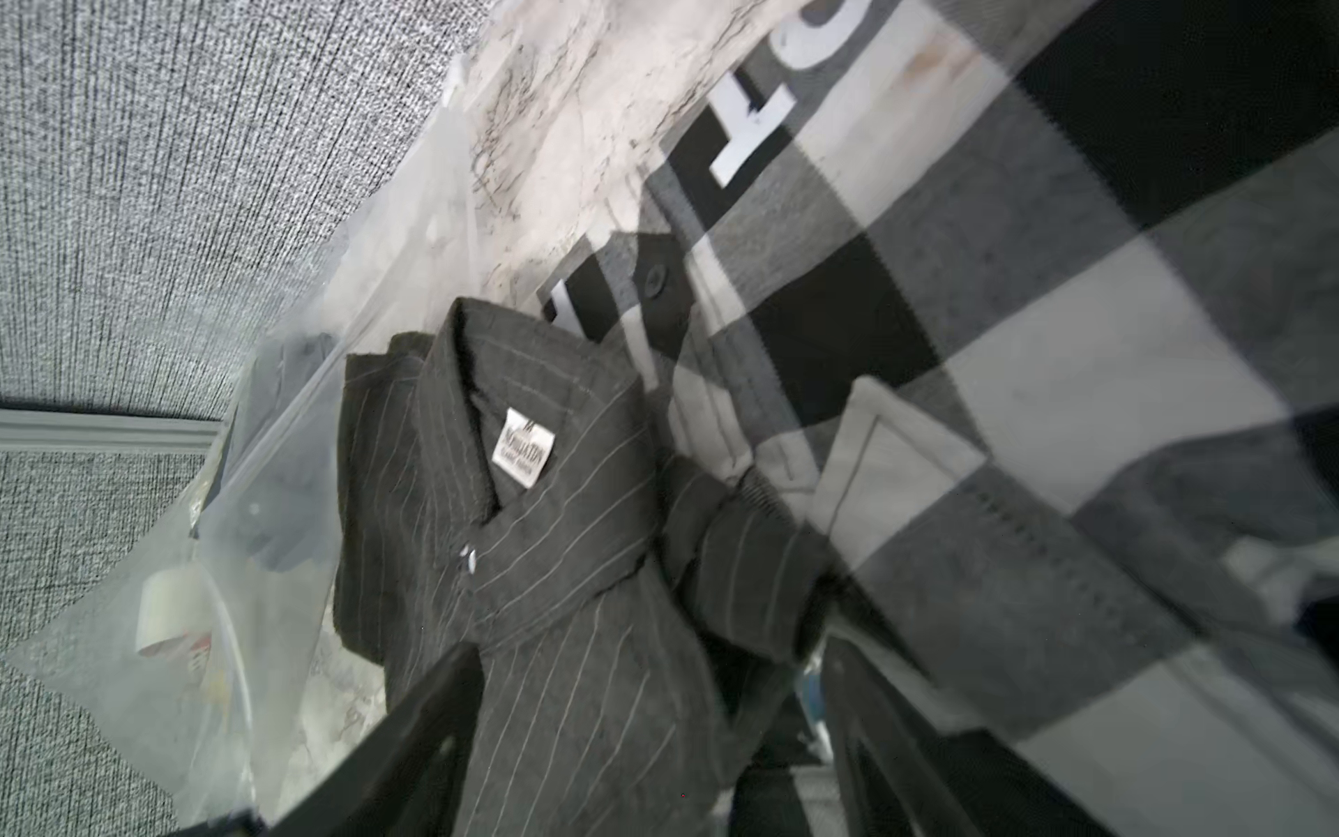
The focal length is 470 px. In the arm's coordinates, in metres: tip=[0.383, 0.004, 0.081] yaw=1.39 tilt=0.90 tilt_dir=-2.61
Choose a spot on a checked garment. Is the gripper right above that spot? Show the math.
Checked garment: pixel (1016, 364)
Spot straight below the gripper: (722, 643)
Error right in the image: about 0.063 m
Error up in the image: about 0.057 m
Image right, in the arm's axes = (cos(yaw), sin(yaw)) = (cos(1.39), sin(1.39)) = (0.180, 0.984)
Image up, in the arm's axes = (-sin(yaw), cos(yaw)) = (-0.984, 0.180)
Move = error right * image right + error up * image up = 0.063 * (0.180, 0.984) + 0.057 * (-0.984, 0.180) = (-0.045, 0.072) m
Goal = tip + move = (0.383, 0.004) + (-0.045, 0.072) = (0.338, 0.076) m
Distance to move = sqrt((-0.045)^2 + 0.072^2) = 0.085 m
Lined up (within 0.02 m)? 0.085 >= 0.02, so no
